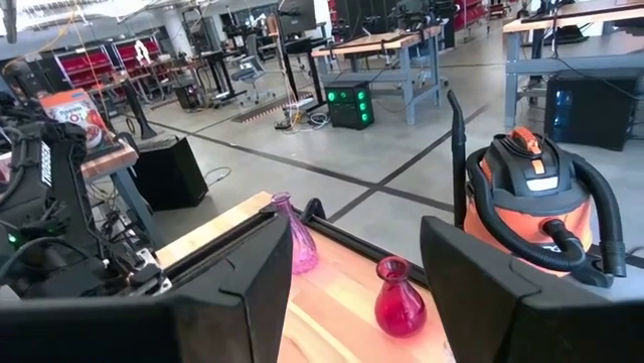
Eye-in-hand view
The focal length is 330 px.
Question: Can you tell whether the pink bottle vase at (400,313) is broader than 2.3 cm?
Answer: yes

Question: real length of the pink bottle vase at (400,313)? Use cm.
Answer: 10.7 cm

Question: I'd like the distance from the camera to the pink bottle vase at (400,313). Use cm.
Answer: 42.4 cm

